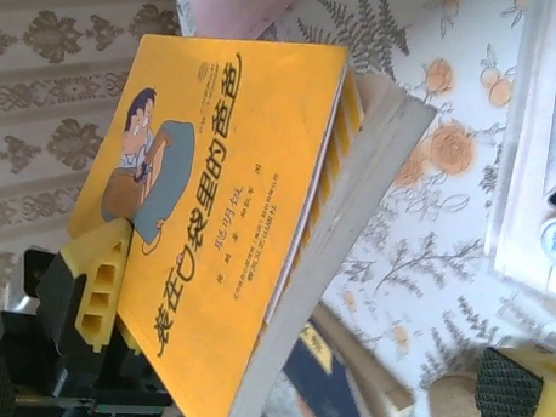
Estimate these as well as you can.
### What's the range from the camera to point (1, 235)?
559 mm

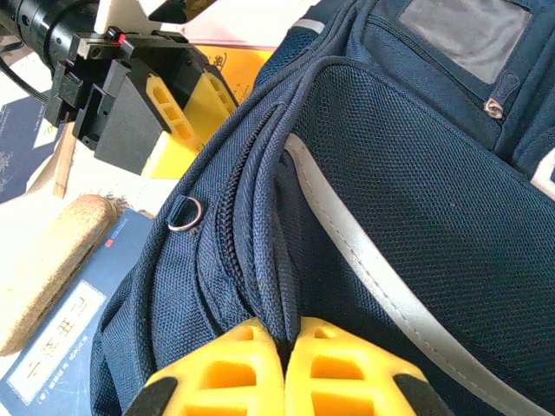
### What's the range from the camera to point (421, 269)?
137 mm

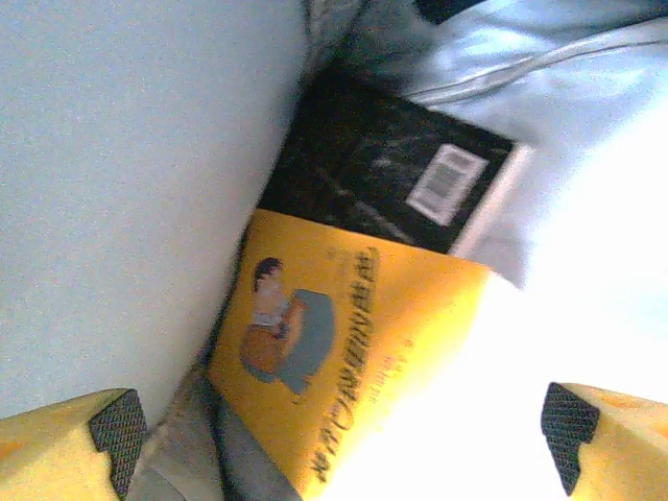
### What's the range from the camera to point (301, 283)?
248 mm

